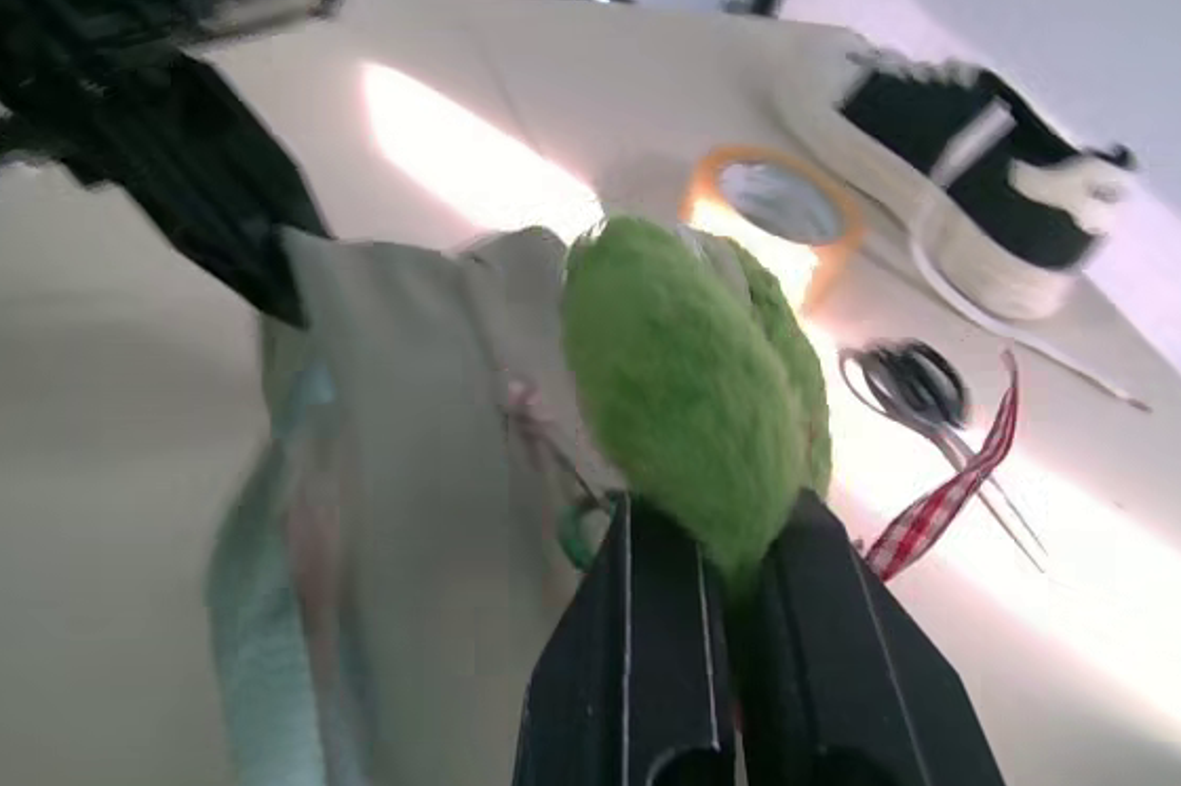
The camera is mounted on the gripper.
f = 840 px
grip width for the plush near [697, 374]: 0.04 m
sensor-to-plush near [697, 374] distance: 0.07 m
